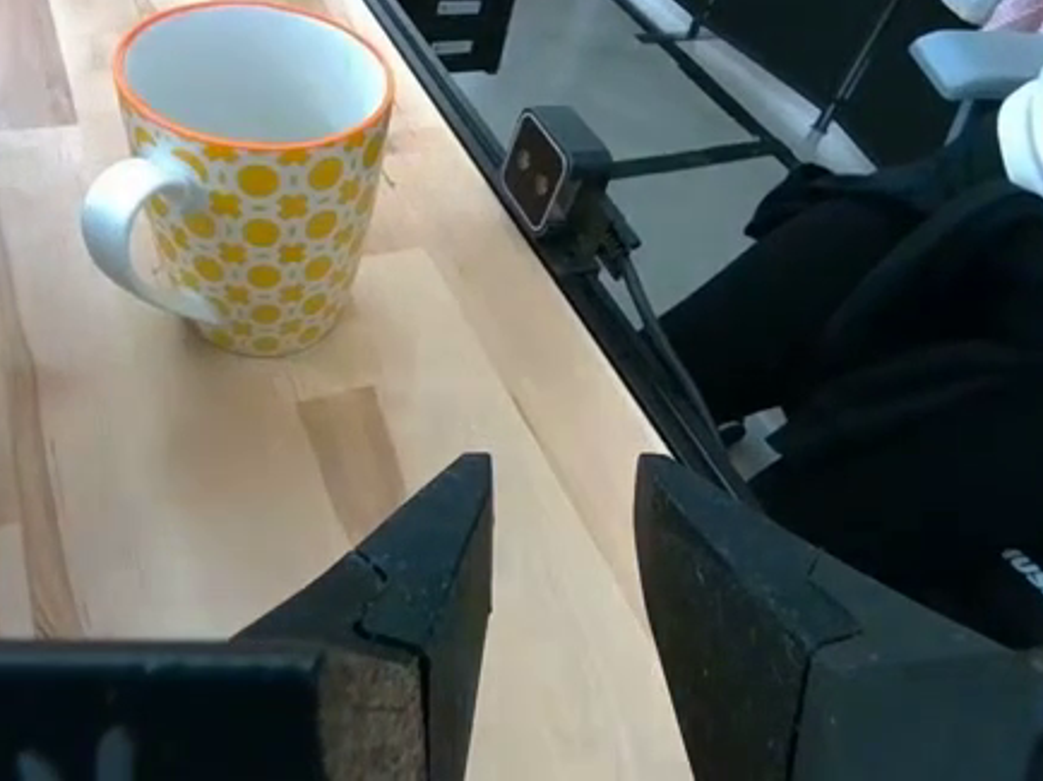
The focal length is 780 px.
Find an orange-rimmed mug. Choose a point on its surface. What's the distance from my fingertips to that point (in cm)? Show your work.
Where the fingertips would meet: at (575, 492), depth ≈ 11.0 cm
Orange-rimmed mug: at (253, 85), depth ≈ 27.6 cm
Ahead = object depth − fingertip depth = 27.6 − 11.0 = 16.6 cm
Right of the fingertips ≈ -9.9 cm
Down from the fingertips ≈ -11.6 cm
Distance = √(ahead² + right² + down²) = √(16.6² + (-9.9)² + (-11.6)²) = 22.5 cm
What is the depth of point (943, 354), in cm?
67.3
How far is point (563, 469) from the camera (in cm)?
29.6
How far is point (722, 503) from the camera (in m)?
0.088
